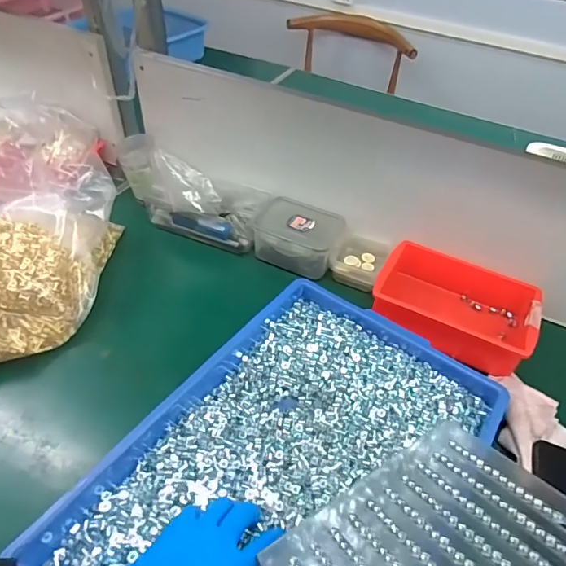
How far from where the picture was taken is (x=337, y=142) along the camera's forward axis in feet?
3.063

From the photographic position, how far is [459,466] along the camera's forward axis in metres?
0.390

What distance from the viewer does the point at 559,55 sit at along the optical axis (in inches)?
69.78

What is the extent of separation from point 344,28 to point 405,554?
6.474 ft

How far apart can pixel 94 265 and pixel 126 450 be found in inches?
10.34

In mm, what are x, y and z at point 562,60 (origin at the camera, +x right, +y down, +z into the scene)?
(1073, -853, 1737)

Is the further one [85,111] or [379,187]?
[379,187]

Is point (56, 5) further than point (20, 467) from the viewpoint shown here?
Yes

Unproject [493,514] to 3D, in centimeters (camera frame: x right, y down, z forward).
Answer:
(16.0, 17.6, 34.6)

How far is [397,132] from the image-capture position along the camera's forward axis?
918 millimetres

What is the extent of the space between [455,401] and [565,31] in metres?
1.850

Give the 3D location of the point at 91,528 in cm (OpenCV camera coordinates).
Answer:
(-16.8, 21.6, 41.0)

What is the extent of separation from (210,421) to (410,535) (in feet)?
0.751

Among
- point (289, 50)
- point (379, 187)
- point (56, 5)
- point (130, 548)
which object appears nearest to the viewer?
point (130, 548)

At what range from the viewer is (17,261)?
55.3cm

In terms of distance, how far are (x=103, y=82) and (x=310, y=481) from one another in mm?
664

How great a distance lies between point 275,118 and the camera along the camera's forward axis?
88.8 cm

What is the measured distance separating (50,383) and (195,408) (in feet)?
0.595

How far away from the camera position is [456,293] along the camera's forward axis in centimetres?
66.6

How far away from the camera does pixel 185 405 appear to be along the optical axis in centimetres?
49.3

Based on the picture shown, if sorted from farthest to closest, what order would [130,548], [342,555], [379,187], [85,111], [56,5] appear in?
[56,5] → [379,187] → [85,111] → [130,548] → [342,555]

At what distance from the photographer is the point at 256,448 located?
474 mm

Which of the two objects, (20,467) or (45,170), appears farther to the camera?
(45,170)
